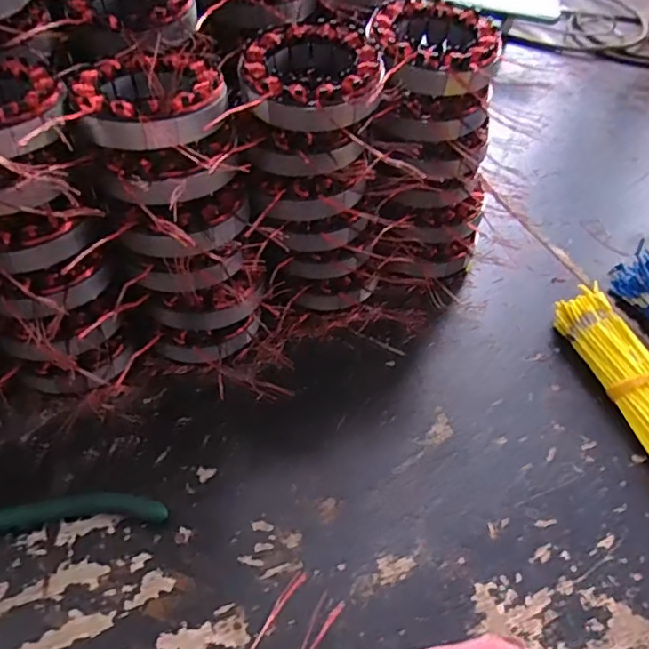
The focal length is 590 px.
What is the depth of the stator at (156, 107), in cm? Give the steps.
Edges: (68, 99), (227, 99)
Physical size ≈ 9.2 cm
Apparent size = 227 − 68 = 159 px
Distance = focal length × physical size ÷ apparent size = 590 × 9.2 ÷ 159 = 34.1 cm
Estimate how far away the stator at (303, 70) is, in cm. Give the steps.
Edges: (238, 75), (383, 75)
Physical size ≈ 9.0 cm
Apparent size = 383 − 238 = 145 px
Distance = focal length × physical size ÷ apparent size = 590 × 9.0 ÷ 145 = 36.6 cm
